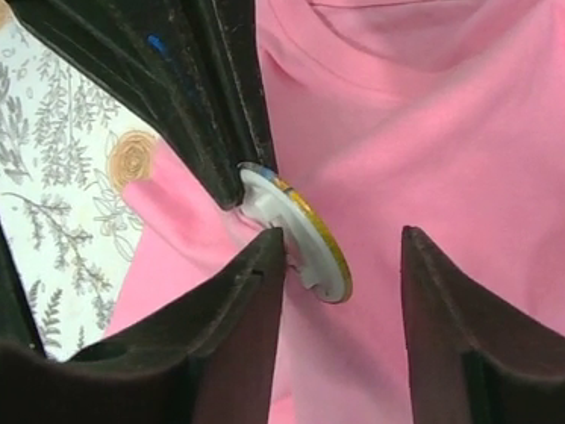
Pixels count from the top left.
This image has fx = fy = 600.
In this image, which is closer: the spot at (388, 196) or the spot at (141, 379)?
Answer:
spot at (141, 379)
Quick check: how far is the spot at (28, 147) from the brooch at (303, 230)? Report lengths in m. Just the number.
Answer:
0.309
